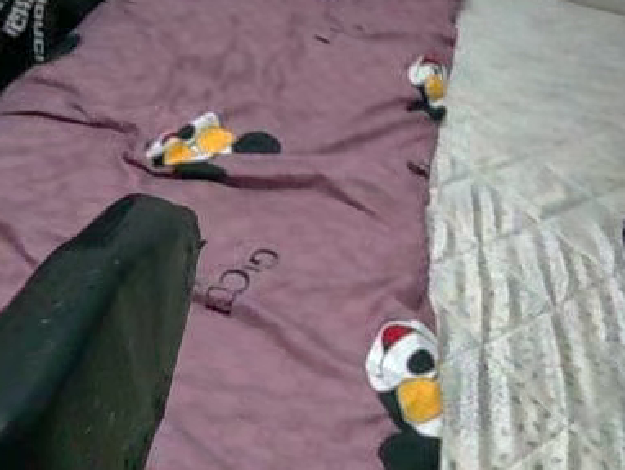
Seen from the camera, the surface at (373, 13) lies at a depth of 94cm.
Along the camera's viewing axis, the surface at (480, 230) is 68cm out.
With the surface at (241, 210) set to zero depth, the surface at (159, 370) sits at -52cm.
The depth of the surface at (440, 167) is 75cm.
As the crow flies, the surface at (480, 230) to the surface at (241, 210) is 24cm.
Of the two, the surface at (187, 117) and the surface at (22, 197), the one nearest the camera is the surface at (22, 197).
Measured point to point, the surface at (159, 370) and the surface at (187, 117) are 64cm apart.
